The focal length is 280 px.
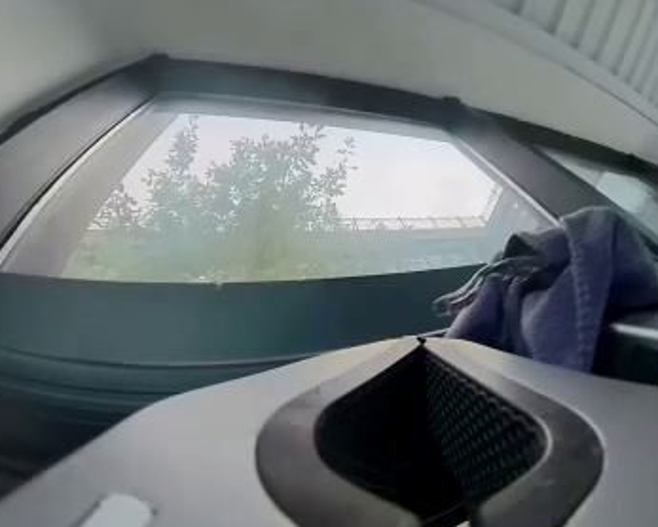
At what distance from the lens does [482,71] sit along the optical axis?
2.491 feet

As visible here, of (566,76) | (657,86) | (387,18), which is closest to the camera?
(387,18)

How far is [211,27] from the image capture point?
624 millimetres

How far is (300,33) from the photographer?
65.8cm

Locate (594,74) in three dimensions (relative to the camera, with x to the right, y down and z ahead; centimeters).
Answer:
(126.0, -91.0, 79.9)

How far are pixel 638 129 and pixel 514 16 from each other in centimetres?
133.5

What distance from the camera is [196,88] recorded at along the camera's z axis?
0.698 metres

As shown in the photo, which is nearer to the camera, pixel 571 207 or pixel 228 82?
pixel 571 207

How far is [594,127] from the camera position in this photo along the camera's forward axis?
0.971m

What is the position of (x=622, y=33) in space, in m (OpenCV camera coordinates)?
(1.690, -1.365, 0.751)

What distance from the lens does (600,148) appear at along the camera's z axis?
1.066 metres

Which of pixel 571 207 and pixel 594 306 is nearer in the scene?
pixel 594 306

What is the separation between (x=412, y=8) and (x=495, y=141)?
1.598 ft

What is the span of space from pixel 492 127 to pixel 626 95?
4.531ft

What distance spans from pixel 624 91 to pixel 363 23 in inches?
64.47

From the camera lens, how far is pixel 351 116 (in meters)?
0.798

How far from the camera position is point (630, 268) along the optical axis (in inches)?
2.88

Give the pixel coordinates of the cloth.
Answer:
[556,287]
